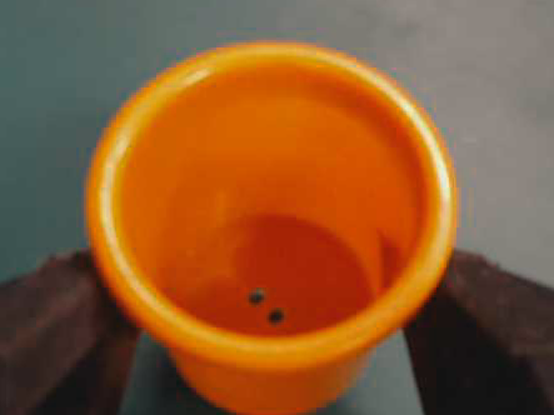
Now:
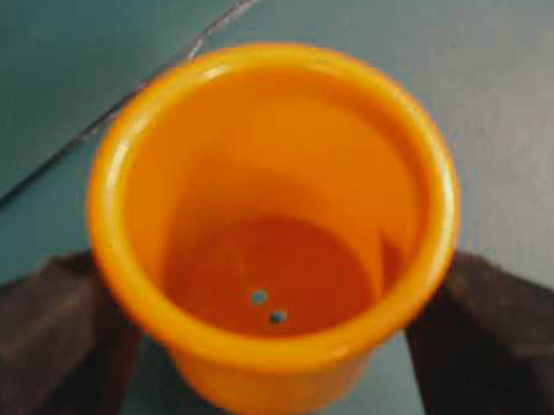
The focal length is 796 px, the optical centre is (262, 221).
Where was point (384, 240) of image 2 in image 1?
moved
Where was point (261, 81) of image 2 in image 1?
moved
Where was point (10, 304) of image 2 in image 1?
on the gripper
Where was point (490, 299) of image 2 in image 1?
on the gripper
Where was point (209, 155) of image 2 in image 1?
moved
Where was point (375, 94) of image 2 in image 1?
moved
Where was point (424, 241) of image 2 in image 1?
moved
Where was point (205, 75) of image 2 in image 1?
moved
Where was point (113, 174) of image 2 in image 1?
moved
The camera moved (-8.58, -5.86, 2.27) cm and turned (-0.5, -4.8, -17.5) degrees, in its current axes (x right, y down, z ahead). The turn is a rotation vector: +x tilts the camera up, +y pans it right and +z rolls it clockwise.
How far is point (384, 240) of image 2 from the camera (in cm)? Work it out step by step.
Same point in image 1: it moved, so can't triangulate
Estimated depth ≈ 14.5 cm
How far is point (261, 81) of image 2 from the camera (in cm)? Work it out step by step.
Same point in image 1: it moved, so can't triangulate
Estimated depth ≈ 13.2 cm
